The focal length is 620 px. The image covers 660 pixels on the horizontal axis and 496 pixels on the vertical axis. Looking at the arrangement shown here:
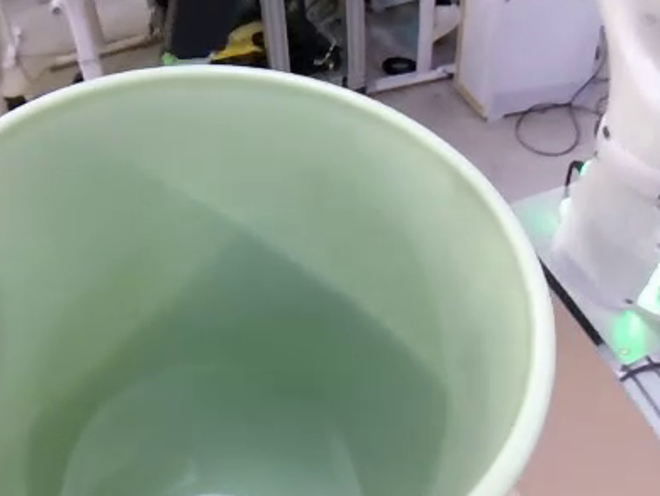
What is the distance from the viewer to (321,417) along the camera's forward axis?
6.04 inches

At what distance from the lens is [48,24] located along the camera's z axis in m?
2.896

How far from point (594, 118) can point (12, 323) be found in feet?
7.881

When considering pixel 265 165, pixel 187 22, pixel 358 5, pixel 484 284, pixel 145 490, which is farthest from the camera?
pixel 358 5

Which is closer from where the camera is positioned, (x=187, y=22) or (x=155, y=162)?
(x=155, y=162)

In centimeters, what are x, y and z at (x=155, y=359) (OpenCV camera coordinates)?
(-4.4, 2.8, 14.8)

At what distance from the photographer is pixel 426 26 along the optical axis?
7.269 ft

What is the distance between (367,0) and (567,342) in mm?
2607

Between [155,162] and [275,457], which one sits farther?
[275,457]

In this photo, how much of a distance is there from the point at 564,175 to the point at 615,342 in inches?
59.69

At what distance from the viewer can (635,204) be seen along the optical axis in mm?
527

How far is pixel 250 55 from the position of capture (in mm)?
2061

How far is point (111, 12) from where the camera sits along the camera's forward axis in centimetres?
294.0

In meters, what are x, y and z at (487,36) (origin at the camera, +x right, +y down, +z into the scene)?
(0.536, -0.702, 1.937)

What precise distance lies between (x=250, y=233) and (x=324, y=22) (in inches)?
86.95

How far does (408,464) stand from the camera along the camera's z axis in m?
0.125

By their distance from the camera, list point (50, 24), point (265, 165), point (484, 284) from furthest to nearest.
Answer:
point (50, 24) > point (265, 165) > point (484, 284)

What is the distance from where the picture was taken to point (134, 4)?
9.797 ft

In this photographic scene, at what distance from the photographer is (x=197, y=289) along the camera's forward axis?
5.51 inches

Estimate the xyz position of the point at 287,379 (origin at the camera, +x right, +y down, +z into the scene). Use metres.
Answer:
(-0.010, 0.033, 0.153)

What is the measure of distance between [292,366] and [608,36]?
1.579ft

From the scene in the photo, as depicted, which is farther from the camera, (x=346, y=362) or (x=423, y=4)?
(x=423, y=4)

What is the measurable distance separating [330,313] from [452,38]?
2.632 m
